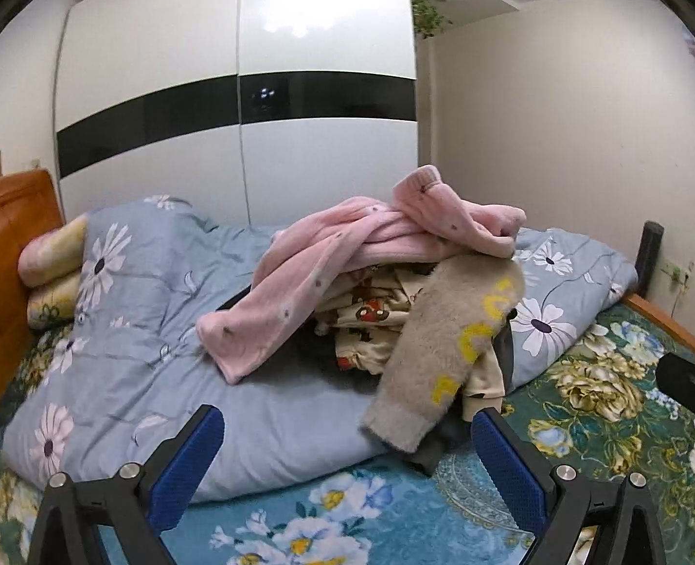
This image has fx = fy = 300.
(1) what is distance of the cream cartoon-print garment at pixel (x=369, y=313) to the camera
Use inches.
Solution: That's 14.6 in.
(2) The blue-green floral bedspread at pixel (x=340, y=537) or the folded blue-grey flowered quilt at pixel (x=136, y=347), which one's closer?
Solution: The blue-green floral bedspread.
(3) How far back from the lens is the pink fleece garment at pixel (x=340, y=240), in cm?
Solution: The camera is 33.3 cm from the pink fleece garment at pixel (x=340, y=240).
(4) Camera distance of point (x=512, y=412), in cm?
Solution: Approximately 41.3 cm.
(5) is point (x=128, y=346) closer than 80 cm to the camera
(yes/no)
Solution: Yes
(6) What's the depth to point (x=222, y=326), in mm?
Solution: Somewhere near 393 mm.
